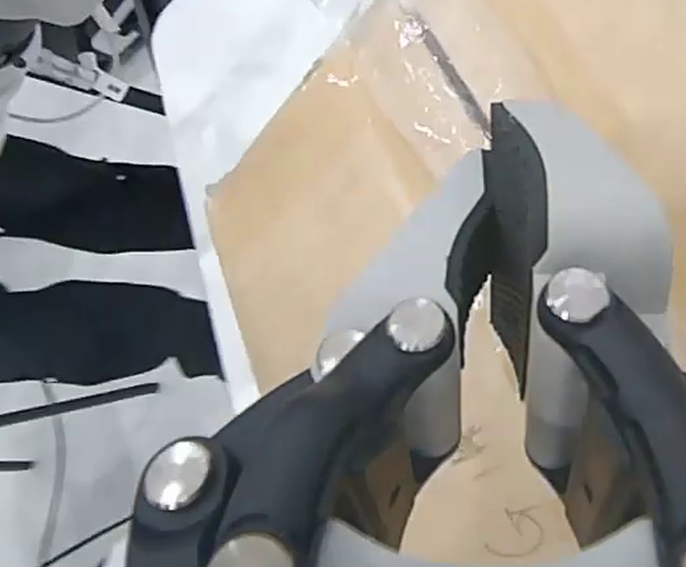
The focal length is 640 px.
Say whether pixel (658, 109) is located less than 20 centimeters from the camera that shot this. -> Yes.
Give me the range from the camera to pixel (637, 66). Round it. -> 14 centimeters.
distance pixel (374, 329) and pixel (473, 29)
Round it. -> I get 12 centimeters.
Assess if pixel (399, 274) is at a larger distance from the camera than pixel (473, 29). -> No.
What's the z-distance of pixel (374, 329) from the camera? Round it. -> Estimated at 9 centimeters.
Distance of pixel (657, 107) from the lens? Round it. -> That's 14 centimeters.
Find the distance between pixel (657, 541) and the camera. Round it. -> It's 6 centimeters away.
